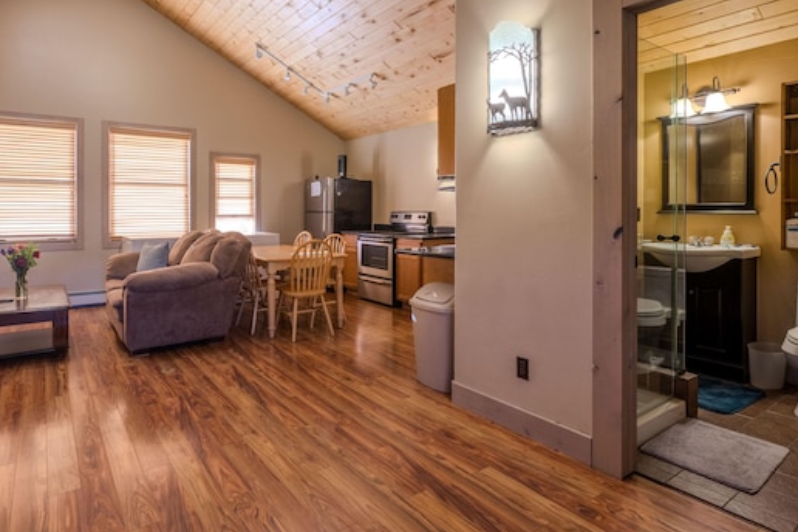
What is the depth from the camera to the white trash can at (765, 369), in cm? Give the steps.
Opposite edges: (767, 342), (767, 390)
Physical size parallel to the image plane: about 30.9 cm
Size in the image = 390 - 342 = 48 px
Focal length: about 460 px
Depth = focal length * physical size / size in the image = 460 * 30.9 / 48 = 296.1 cm
